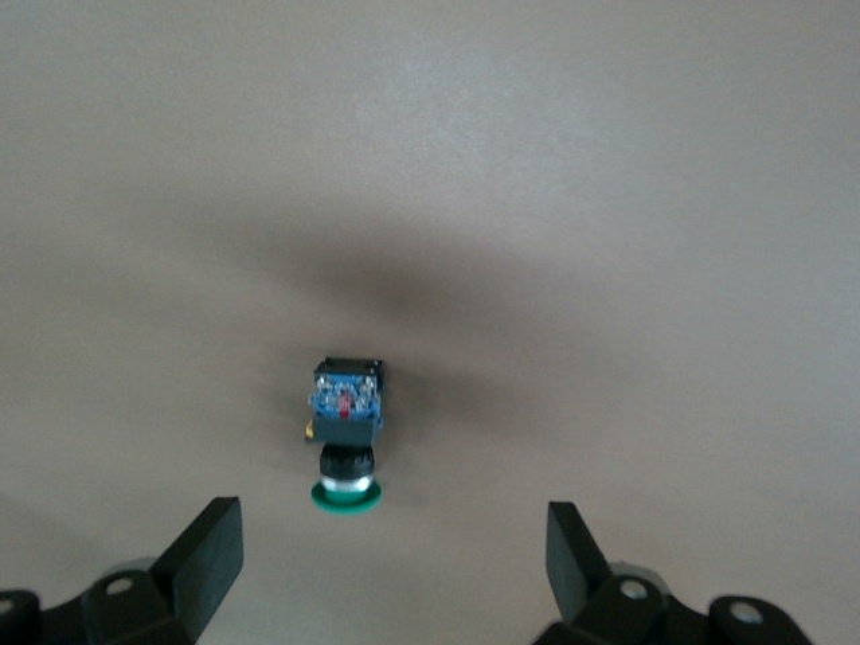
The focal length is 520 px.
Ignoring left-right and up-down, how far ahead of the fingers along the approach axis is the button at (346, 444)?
Roughly 10.3 cm ahead of the tips.

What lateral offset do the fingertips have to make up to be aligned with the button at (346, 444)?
That's 3.3 cm to the left.

